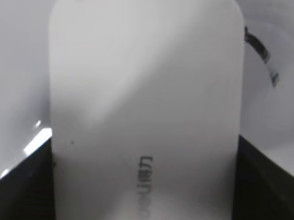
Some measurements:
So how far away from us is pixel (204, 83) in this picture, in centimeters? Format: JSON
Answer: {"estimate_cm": 9.6}
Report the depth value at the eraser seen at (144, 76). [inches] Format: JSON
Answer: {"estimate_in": 3.7}
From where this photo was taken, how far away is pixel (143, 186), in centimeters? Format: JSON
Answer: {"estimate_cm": 10.1}
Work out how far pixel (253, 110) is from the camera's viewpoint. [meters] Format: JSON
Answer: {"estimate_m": 0.142}
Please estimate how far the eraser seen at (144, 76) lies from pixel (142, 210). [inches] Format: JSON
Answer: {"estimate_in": 1.8}
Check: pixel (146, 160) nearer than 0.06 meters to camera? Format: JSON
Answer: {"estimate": false}
